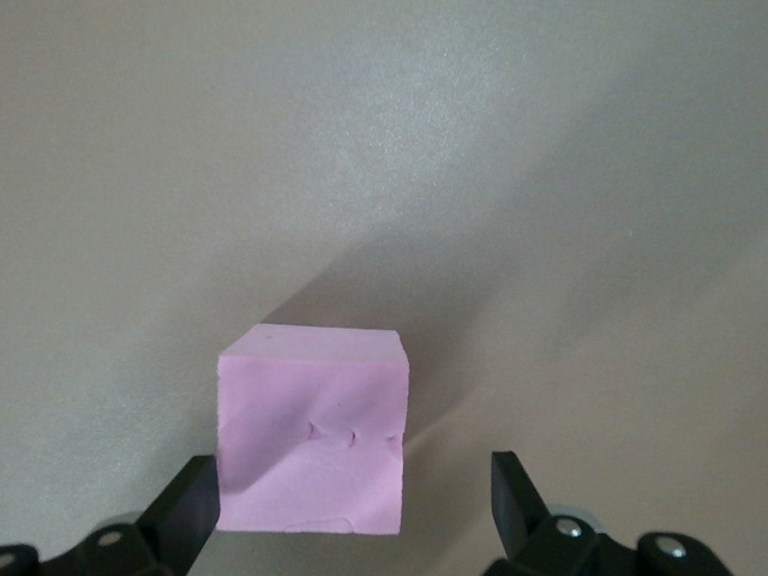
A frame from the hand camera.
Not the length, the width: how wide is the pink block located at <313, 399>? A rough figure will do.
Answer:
6 centimetres
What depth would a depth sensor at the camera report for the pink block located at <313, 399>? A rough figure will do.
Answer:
15 centimetres
